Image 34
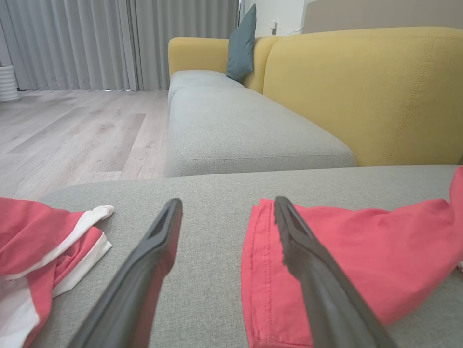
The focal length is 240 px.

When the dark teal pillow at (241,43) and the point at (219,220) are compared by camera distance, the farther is the dark teal pillow at (241,43).
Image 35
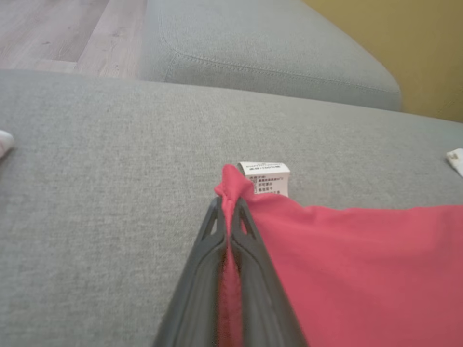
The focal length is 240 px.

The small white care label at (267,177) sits 13.7 centimetres from the camera.
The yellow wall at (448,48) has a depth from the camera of 49.4 centimetres.
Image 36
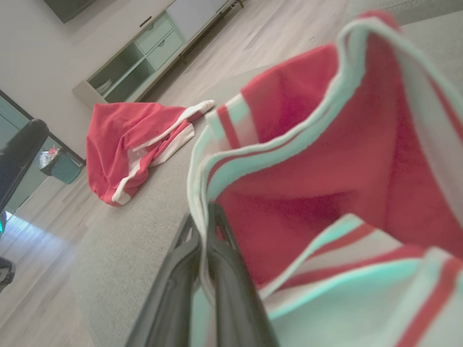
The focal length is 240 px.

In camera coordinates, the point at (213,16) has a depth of 249.9 centimetres.
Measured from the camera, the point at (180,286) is 6.6 centimetres away.
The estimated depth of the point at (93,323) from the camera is 24.4 centimetres.
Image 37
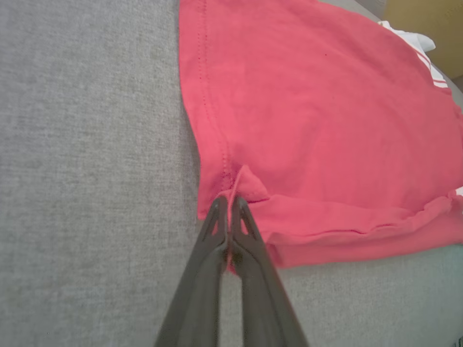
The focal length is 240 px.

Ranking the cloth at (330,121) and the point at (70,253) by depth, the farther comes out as the cloth at (330,121).
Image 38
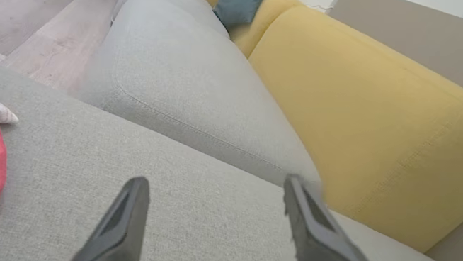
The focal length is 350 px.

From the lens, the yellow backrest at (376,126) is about 84.0 centimetres away.
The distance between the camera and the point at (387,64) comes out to 94.0 centimetres.
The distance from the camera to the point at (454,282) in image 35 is 12.6 centimetres.
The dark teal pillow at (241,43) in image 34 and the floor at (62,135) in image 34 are 148.0 centimetres apart.
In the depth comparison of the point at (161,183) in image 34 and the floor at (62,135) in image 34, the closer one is the point at (161,183) in image 34.
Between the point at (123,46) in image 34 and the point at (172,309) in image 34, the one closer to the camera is the point at (172,309) in image 34.
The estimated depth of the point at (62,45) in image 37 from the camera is 11.0 centimetres.
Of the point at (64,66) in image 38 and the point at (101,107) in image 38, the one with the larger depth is the point at (64,66) in image 38.
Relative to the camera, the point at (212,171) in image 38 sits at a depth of 47.0 centimetres.
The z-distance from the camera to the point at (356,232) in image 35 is 13.8 centimetres.
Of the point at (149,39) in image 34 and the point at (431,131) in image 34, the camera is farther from the point at (149,39) in image 34.
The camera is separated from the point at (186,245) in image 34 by 27.8 centimetres.
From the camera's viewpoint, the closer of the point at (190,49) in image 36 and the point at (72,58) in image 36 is the point at (72,58) in image 36.
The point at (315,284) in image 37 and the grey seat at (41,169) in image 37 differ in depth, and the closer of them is the grey seat at (41,169) in image 37.
